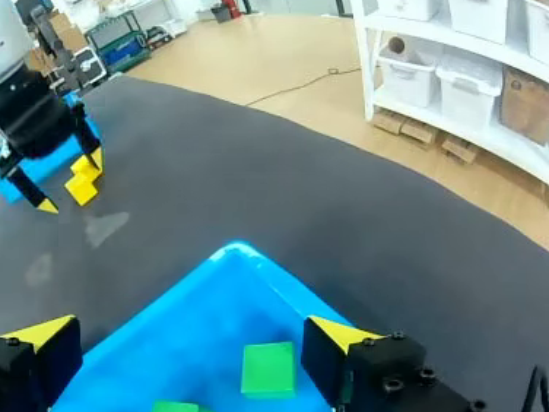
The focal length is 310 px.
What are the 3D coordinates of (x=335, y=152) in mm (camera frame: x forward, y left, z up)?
(323, -66, 56)

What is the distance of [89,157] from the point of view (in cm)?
35.4

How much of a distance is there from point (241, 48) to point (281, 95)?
3.854ft

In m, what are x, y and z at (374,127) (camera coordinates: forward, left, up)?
(1.474, -0.518, 0.386)

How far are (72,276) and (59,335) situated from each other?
252 mm

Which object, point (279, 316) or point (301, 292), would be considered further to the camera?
point (279, 316)

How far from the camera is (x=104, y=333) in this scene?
0.223 m

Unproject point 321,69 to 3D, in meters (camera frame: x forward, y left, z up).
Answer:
(2.023, -0.373, 0.950)

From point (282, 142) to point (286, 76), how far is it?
1891 mm

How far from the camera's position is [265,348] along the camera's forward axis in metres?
0.165

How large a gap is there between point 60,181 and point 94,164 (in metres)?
0.113

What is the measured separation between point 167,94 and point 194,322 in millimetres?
487

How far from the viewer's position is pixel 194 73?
2490mm

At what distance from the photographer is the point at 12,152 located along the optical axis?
23.8 cm

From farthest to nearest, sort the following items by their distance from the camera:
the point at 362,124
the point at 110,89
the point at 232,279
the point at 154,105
the point at 362,124 → the point at 110,89 → the point at 154,105 → the point at 232,279

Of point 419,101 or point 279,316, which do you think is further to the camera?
point 419,101

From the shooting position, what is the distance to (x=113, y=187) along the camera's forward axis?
369 mm

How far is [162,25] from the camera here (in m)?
3.606

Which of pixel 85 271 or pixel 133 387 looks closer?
pixel 133 387

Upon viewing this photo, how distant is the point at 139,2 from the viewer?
3278 millimetres

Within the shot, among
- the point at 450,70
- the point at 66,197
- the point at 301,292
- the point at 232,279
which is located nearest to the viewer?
the point at 301,292

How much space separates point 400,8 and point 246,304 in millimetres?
1339

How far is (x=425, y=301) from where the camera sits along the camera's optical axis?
0.198 meters
